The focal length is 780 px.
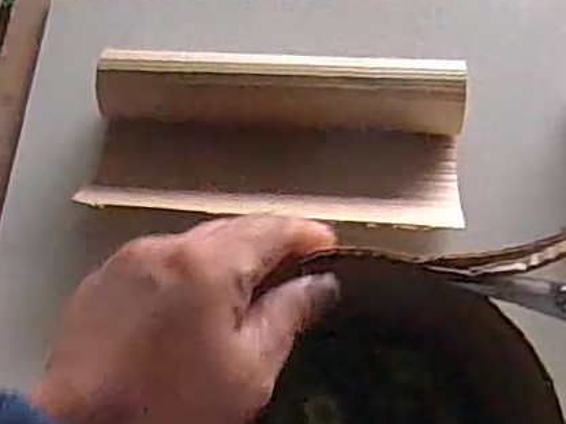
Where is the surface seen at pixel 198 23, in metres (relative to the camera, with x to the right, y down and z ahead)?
(-0.107, -0.239, 0.993)

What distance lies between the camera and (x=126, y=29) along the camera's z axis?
0.98 m

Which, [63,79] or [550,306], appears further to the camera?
[63,79]

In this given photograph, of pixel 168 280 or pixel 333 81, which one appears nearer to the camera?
pixel 168 280

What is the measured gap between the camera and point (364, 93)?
0.87m

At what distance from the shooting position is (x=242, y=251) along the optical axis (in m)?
0.28

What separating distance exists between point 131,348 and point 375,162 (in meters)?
0.64

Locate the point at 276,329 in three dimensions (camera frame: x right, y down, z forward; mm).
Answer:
(-2, 42, 284)

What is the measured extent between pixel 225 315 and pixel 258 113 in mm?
634

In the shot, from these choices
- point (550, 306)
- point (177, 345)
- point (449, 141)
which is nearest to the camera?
point (177, 345)

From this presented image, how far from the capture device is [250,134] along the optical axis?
88.2cm

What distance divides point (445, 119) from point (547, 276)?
556 mm

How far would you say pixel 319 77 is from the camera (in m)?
0.87

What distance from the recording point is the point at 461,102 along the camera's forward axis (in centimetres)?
83.4

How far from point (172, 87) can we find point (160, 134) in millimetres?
54

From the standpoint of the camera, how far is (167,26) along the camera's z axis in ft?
3.25

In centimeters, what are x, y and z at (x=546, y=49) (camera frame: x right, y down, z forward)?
(30.6, -18.9, 91.7)

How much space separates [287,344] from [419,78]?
24.19 inches

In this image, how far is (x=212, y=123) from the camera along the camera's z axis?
881 mm

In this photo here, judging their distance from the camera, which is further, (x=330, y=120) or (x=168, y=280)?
(x=330, y=120)

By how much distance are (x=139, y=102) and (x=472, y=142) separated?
0.39 meters

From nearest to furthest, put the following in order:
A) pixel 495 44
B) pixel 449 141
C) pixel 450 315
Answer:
pixel 450 315 → pixel 449 141 → pixel 495 44

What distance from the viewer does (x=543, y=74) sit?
3.007ft
